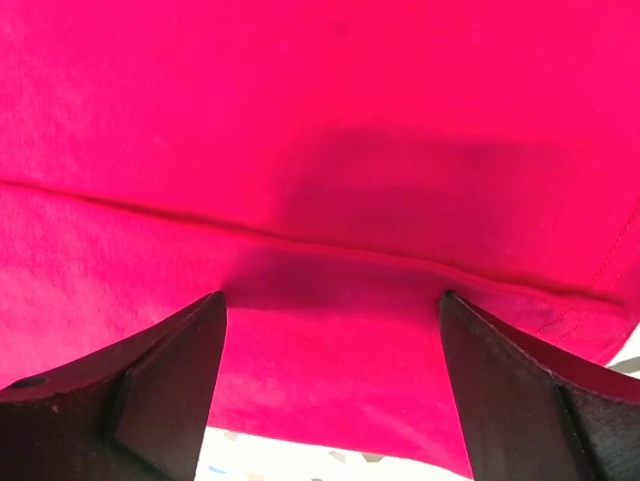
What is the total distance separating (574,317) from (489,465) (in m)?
0.067

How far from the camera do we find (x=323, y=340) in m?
0.159

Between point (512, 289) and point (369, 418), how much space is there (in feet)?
0.280

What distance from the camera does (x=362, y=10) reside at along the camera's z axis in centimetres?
10.3

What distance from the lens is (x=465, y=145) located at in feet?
0.387

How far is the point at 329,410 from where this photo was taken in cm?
18.2

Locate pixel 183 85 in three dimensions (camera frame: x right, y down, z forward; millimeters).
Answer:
(-37, -42, 118)

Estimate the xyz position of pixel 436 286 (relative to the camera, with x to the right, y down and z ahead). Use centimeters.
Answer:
(3.9, 1.5, 14.2)

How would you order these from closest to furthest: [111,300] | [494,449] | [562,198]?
[494,449], [562,198], [111,300]

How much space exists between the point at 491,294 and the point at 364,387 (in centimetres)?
6.4

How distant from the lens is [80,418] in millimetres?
66

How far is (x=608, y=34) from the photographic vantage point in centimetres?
9.8

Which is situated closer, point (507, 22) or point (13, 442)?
point (13, 442)

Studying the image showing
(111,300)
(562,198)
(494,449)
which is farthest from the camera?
(111,300)

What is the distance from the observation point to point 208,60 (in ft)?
0.374

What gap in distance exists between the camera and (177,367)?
10.4cm

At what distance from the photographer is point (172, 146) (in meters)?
0.128

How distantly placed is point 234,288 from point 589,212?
0.115m

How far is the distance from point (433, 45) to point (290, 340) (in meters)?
0.109

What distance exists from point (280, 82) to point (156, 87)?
34 mm

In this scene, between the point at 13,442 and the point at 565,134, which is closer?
the point at 13,442

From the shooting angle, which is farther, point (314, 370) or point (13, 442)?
point (314, 370)

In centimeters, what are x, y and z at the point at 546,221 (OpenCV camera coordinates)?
(6.8, -0.6, 12.6)
